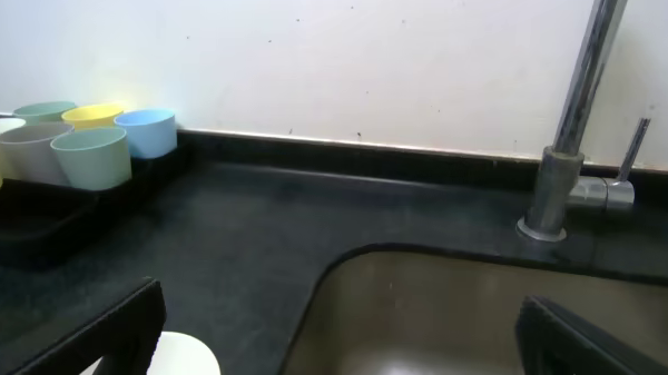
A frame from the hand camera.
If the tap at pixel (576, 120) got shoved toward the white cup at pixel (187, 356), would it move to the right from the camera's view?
No

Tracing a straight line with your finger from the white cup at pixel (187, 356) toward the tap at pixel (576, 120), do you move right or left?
Right

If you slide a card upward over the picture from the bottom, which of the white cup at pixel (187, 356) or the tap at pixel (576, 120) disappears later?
The tap

